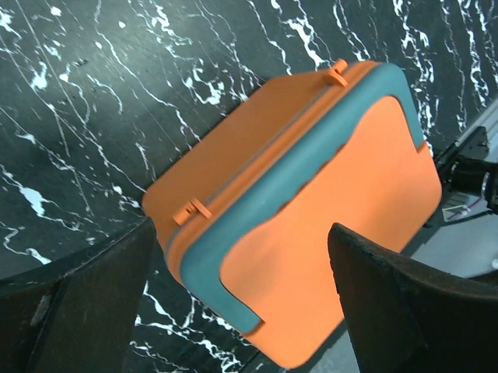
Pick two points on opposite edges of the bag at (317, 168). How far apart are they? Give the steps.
Actual span ≈ 20.1 cm
Opposite edges: (204, 302), (401, 70)
Apparent span = √((401 - 204)² + (302 - 70)²) = 304 px
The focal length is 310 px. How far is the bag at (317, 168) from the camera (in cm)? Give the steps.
Distance = focal length · actual span / apparent span = 310 · 20.1 / 304 = 20.5 cm
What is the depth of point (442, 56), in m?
0.459
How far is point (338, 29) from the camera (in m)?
0.362
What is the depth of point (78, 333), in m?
0.083
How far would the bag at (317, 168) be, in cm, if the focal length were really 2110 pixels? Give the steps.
Distance = focal length · actual span / apparent span = 2110 · 20.1 / 304 = 139.5 cm
